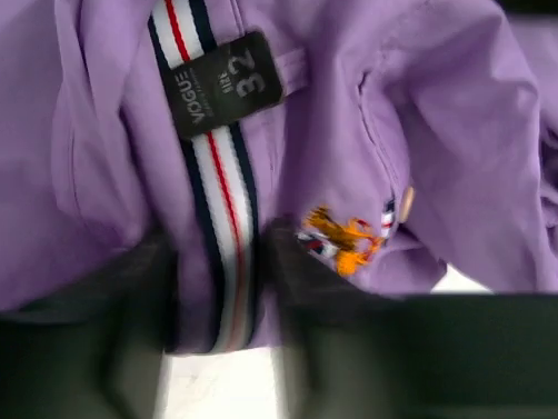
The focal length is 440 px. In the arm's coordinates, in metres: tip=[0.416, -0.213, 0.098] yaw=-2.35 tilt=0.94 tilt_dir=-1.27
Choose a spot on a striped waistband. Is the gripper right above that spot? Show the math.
Striped waistband: pixel (215, 163)
Going straight down, the gripper lands at: (223, 227)
Error right in the image ~ -0.009 m
Error up in the image ~ 0.022 m
Image right, in the arm's axes = (cos(yaw), sin(yaw)) = (cos(-2.35), sin(-2.35)) = (-0.703, -0.711)
Image up, in the arm's axes = (-sin(yaw), cos(yaw)) = (0.711, -0.703)
Move = error right * image right + error up * image up = -0.009 * (-0.703, -0.711) + 0.022 * (0.711, -0.703) = (0.022, -0.009) m
New position = tip + move = (0.416, -0.213) + (0.022, -0.009) = (0.438, -0.222) m
Distance to move = sqrt(0.022**2 + (-0.009)**2) = 0.024 m
Lined up (within 0.02 m)? 0.024 >= 0.02, so no
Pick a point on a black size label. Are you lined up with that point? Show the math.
Black size label: pixel (223, 80)
Going straight down, the gripper lands at: (223, 227)
Error right in the image ~ -0.008 m
Error up in the image ~ 0.047 m
Image right, in the arm's axes = (cos(yaw), sin(yaw)) = (cos(-2.35), sin(-2.35)) = (-0.703, -0.711)
Image up, in the arm's axes = (-sin(yaw), cos(yaw)) = (0.711, -0.703)
Move = error right * image right + error up * image up = -0.008 * (-0.703, -0.711) + 0.047 * (0.711, -0.703) = (0.039, -0.027) m
New position = tip + move = (0.416, -0.213) + (0.039, -0.027) = (0.455, -0.240) m
Distance to move = sqrt(0.039**2 + (-0.027)**2) = 0.047 m
Lined up (within 0.02 m)? 0.047 >= 0.02, so no
